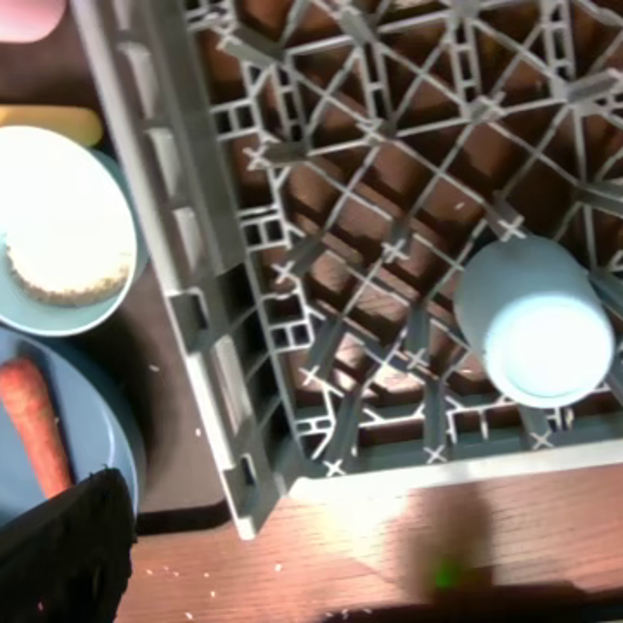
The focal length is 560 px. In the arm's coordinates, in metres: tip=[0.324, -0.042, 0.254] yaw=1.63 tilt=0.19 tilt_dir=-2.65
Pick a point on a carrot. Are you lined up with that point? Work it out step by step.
Carrot: at (21, 383)
Where the gripper would land: (412, 258)
Gap right in the picture ≈ -0.258 m
Gap up in the picture ≈ -0.086 m
Picture right, in the arm's axes = (cos(yaw), sin(yaw)) = (cos(1.63), sin(1.63)) = (-0.059, 0.998)
Picture up, in the arm's axes = (-sin(yaw), cos(yaw)) = (-0.998, -0.059)
Move = gap right × picture right + gap up × picture up = -0.258 × (-0.059, 0.998) + (-0.086) × (-0.998, -0.059) = (0.101, -0.252) m
Goal = tip + move = (0.324, -0.042) + (0.101, -0.252) = (0.425, -0.294) m
Length of the move = √(0.101² + (-0.252)²) = 0.271 m
Lined up (within 0.02 m)? 0.271 ≥ 0.02, so no
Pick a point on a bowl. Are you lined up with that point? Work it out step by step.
Bowl: at (25, 175)
Where the gripper would land: (412, 258)
Gap right in the picture ≈ -0.233 m
Gap up in the picture ≈ 0.050 m
Picture right, in the arm's axes = (cos(yaw), sin(yaw)) = (cos(1.63), sin(1.63)) = (-0.059, 0.998)
Picture up, in the arm's axes = (-sin(yaw), cos(yaw)) = (-0.998, -0.059)
Move = gap right × picture right + gap up × picture up = -0.233 × (-0.059, 0.998) + 0.050 × (-0.998, -0.059) = (-0.036, -0.235) m
Goal = tip + move = (0.324, -0.042) + (-0.036, -0.235) = (0.288, -0.277) m
Length of the move = √((-0.036)² + (-0.235)²) = 0.238 m
Lined up (within 0.02 m)? 0.238 ≥ 0.02, so no
